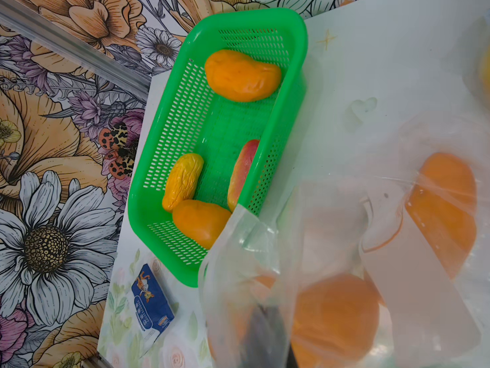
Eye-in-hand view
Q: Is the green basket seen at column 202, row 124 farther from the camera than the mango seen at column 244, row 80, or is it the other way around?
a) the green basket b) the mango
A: a
